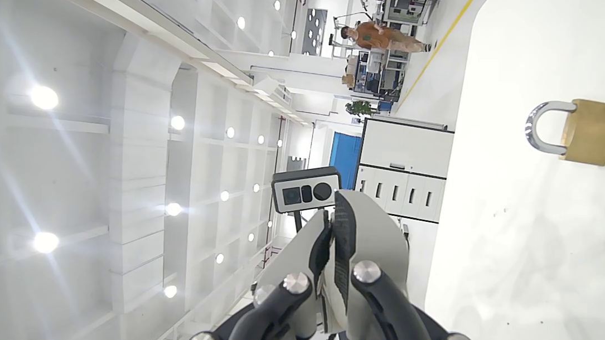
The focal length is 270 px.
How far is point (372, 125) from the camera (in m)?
2.043
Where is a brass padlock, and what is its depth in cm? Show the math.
Pixel: (590, 125)
Endpoints: (565, 159), (576, 99)
Size in the image = sqrt((576 - 565)^2 + (159 - 99)^2) = 61 px
Actual size ≈ 4.3 cm
Depth = focal length * actual size / size in the image = 270 * 4.3 / 61 = 19.0 cm
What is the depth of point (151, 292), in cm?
370.1
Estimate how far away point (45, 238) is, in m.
2.456
